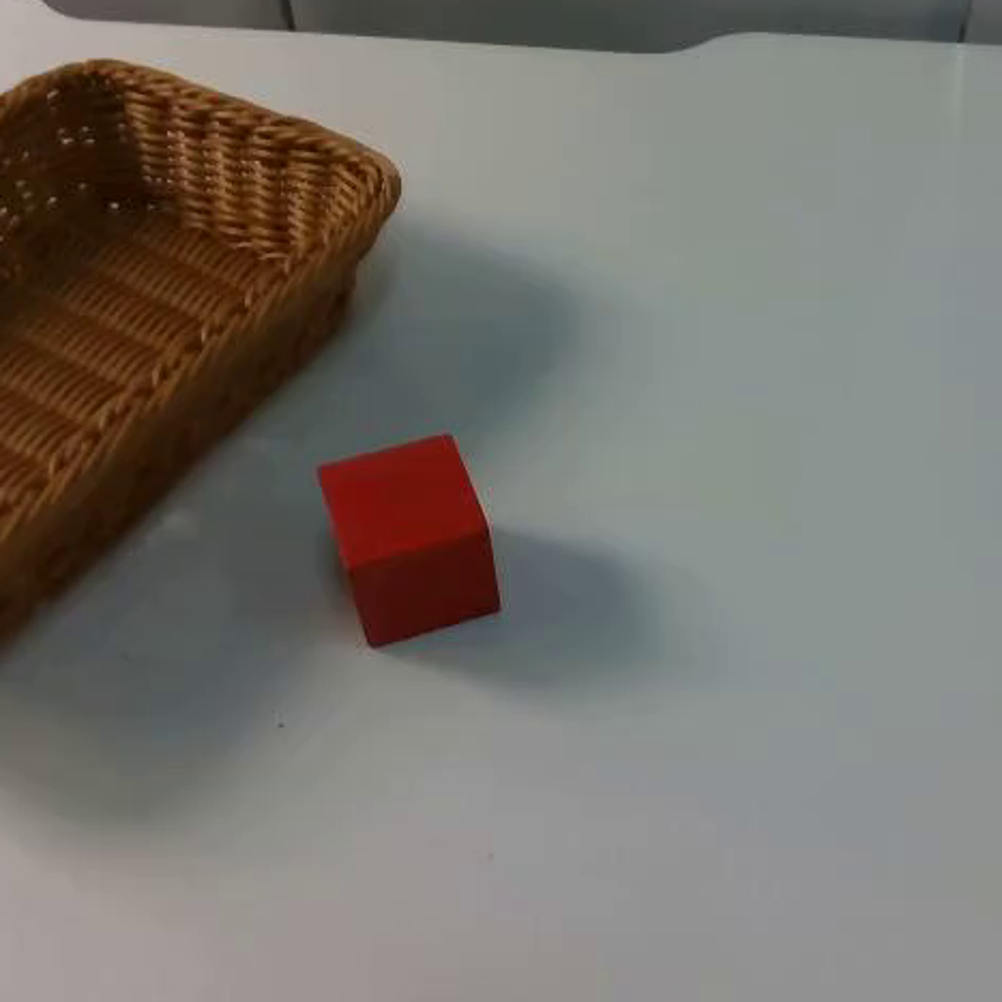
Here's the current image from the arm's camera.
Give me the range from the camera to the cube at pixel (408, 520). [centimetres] About 43.0 centimetres
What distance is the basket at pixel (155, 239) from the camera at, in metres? About 0.602 metres
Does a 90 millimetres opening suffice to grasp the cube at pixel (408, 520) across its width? Yes
